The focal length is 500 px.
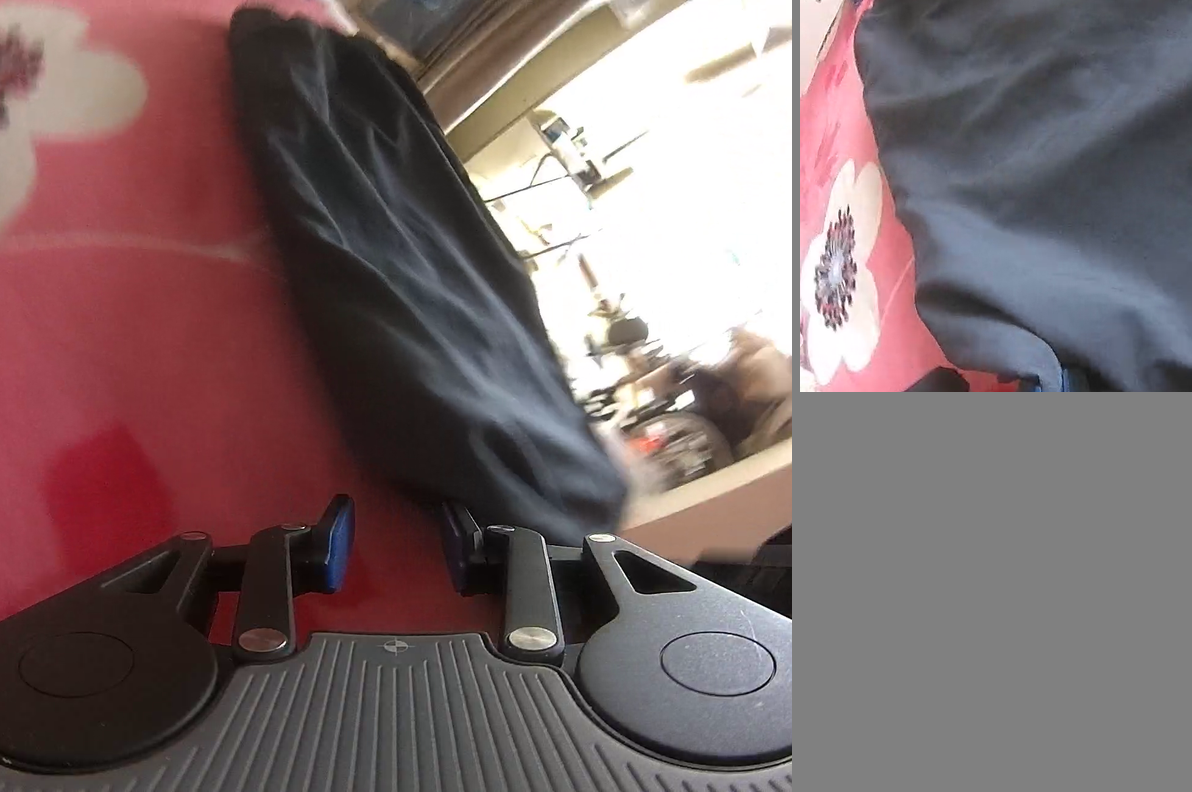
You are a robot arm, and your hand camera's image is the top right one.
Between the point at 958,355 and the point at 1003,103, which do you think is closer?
the point at 958,355

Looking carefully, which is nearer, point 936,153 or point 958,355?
point 958,355

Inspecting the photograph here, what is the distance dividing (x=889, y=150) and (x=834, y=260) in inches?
8.92

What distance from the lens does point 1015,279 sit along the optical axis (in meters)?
0.17

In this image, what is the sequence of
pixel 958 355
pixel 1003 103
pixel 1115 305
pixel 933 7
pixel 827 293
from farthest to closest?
pixel 827 293, pixel 933 7, pixel 1003 103, pixel 958 355, pixel 1115 305

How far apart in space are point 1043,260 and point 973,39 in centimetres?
17.0

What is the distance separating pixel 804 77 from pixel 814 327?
52.23 inches

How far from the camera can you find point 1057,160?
20.8cm

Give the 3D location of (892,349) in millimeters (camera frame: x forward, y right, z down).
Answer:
(365, -80, 113)

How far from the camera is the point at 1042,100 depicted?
0.788ft

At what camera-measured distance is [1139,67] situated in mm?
196

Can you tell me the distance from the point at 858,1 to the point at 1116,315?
2.322 feet

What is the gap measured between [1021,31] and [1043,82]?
0.05 meters

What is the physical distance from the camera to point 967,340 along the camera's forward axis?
16.8 cm

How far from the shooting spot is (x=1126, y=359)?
13.7cm

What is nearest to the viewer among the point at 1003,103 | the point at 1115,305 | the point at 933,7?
the point at 1115,305

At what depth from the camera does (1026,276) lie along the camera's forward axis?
169 mm

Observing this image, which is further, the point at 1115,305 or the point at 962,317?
the point at 962,317

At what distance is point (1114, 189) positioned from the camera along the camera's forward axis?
0.19 meters

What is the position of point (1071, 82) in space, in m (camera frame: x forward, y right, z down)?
(0.229, 0.034, -0.053)

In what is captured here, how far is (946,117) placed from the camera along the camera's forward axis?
0.30 m

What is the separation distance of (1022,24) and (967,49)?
0.05 meters

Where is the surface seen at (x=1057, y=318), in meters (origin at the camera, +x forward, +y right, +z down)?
(0.150, 0.018, 0.037)
